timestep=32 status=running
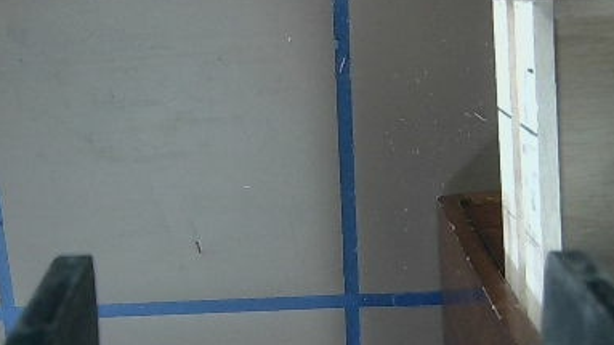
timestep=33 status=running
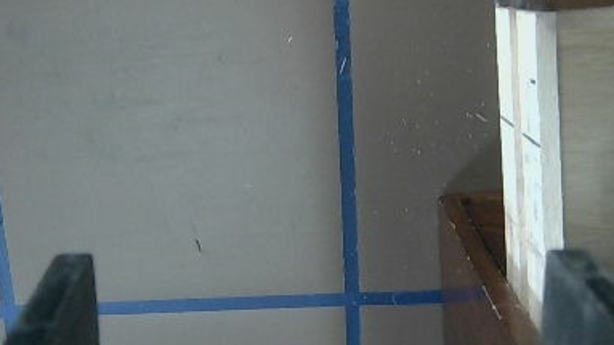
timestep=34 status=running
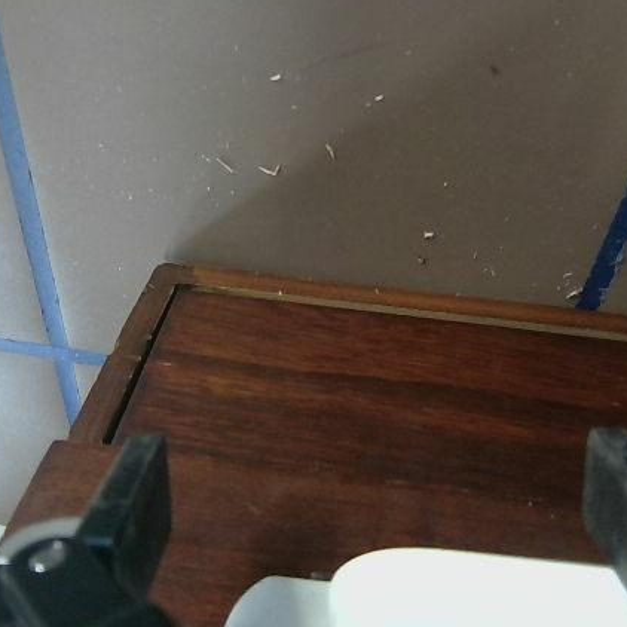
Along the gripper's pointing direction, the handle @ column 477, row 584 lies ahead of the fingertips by 1.0 inches.
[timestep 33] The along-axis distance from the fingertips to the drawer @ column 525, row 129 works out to 6.5 inches.
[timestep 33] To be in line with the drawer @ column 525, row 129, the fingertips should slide 3.8 inches to the right.
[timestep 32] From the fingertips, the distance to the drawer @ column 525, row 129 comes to 7.5 inches.
